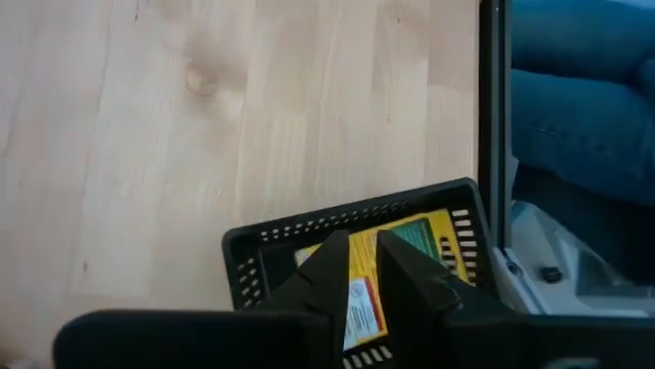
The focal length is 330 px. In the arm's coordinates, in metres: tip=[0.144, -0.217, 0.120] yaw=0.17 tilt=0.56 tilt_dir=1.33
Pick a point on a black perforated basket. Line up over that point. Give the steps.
Black perforated basket: pixel (297, 229)
Where the gripper would land: (305, 243)
Offset right in the image ≈ -0.010 m
Offset up in the image ≈ 0.008 m
Image right, in the arm's axes = (cos(yaw), sin(yaw)) = (cos(0.17), sin(0.17)) = (0.986, 0.169)
Image up, in the arm's axes = (-sin(yaw), cos(yaw)) = (-0.169, 0.986)
Move = offset right × image right + offset up × image up = -0.010 × (0.986, 0.169) + 0.008 × (-0.169, 0.986) = (-0.011, 0.006) m
New position = tip + move = (0.144, -0.217) + (-0.011, 0.006) = (0.133, -0.211) m
Length of the move = √((-0.011)² + 0.006²) = 0.013 m
Lined up to begin with (within 0.02 m)? 0.013 < 0.02, so yes
